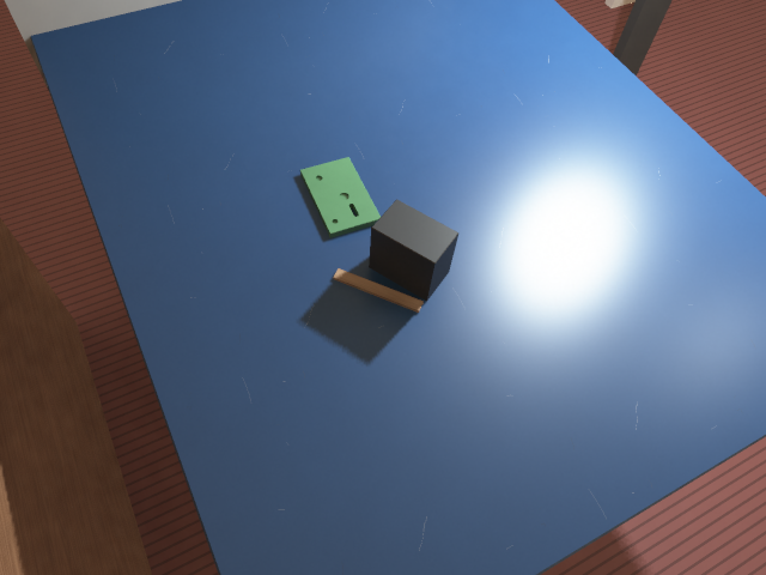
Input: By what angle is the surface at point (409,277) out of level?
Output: Approximately 90°
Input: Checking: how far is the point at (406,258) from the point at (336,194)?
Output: Approximately 0.16 m
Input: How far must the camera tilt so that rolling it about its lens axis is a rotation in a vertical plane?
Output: Approximately 57°
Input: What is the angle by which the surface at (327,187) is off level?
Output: Approximately 0°
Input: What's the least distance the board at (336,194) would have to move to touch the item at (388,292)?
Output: Approximately 0.05 m
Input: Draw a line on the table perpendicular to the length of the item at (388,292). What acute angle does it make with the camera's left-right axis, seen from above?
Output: Approximately 72°
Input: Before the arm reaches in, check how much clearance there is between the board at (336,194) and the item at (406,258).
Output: Approximately 0.03 m
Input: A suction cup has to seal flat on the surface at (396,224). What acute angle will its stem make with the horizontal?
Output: Approximately 90°
